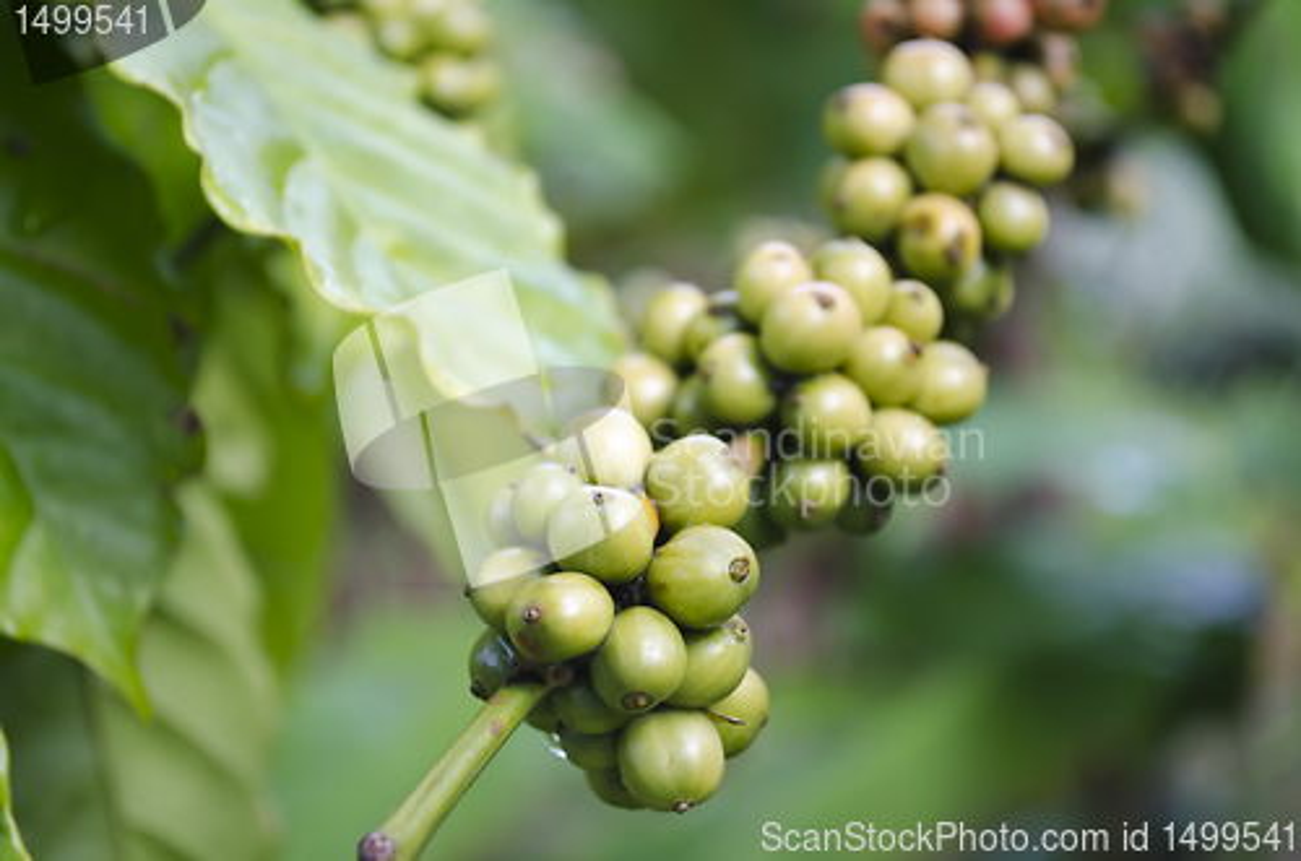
Q1. How wide must the gripper open to fit around the cluster of coffee berry located at (628, 607) (centimetres)? No need to be exact.
A1. 3

Q2. From the unripe coffee cherry located at (672, 760), how far is the cluster of coffee berry located at (628, 607) (centimetres)? No need to be exact.
A2. 2

Q3. How far is the green coffee berry located at (703, 576) from where the picture was taken (centimetres)? No need to be exact.
A3. 20

Q4. Does the unripe coffee cherry located at (672, 760) measure less than 3 centimetres from side to side?
A4. Yes.

